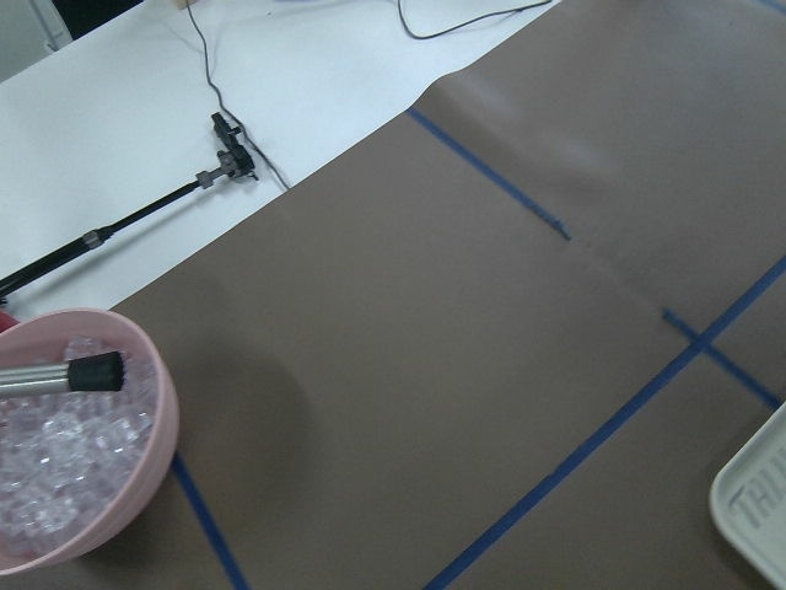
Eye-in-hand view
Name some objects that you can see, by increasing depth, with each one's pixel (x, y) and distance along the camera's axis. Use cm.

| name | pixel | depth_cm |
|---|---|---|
| white plastic tray | [748, 494] | 41.6 |
| metal muddler | [105, 371] | 42.2 |
| pink bowl | [42, 338] | 48.5 |

